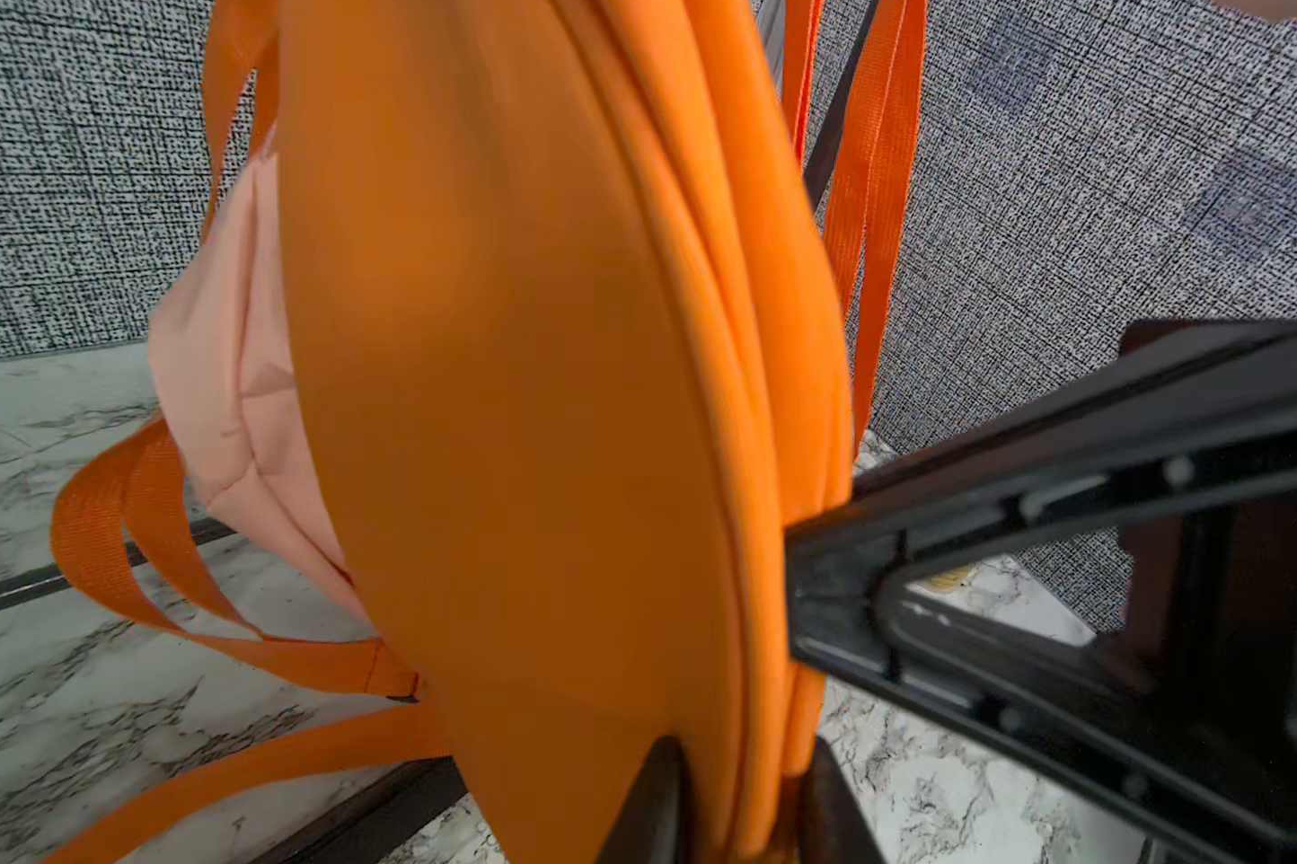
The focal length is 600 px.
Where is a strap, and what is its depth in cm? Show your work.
Location: (879, 147)
Edges: (841, 146), (914, 158)
Size in pixels = sqrt((914 - 841)^2 + (158 - 146)^2) = 74 px
Physical size: about 4.0 cm
Depth = focal length * physical size / size in pixels = 600 * 4.0 / 74 = 32.4 cm
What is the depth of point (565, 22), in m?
0.067
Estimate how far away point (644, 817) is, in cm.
7.0
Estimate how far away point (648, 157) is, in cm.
6.6
